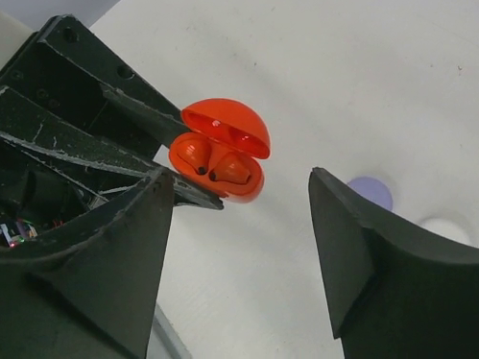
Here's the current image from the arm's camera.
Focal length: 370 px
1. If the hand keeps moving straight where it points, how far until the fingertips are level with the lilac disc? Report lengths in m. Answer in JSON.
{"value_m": 0.11}
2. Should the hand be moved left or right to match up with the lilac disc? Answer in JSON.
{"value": "right"}
